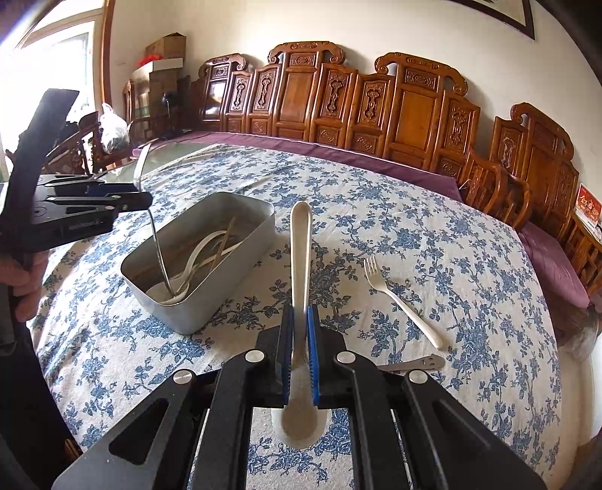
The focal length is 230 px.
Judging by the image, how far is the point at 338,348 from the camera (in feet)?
0.293

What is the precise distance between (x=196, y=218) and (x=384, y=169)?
882 mm

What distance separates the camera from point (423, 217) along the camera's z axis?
437 millimetres

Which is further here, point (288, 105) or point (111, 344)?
point (288, 105)

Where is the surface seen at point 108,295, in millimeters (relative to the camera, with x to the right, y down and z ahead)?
(-270, 58, 242)

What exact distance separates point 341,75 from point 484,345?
138.0 centimetres

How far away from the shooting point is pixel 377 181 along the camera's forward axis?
0.560 meters

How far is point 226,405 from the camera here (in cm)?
5.4

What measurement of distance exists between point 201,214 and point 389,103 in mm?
1163

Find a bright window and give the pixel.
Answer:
(56, 63)

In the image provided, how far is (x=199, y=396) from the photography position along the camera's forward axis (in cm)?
6.3

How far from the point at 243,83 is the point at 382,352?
1741 mm

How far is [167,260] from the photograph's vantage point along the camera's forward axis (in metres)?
0.294

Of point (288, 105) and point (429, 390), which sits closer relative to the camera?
point (429, 390)

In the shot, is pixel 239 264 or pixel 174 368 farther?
pixel 239 264

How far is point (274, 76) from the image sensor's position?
3.827 ft

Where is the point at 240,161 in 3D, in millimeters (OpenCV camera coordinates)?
(-170, -271, 622)

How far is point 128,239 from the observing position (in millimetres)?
335
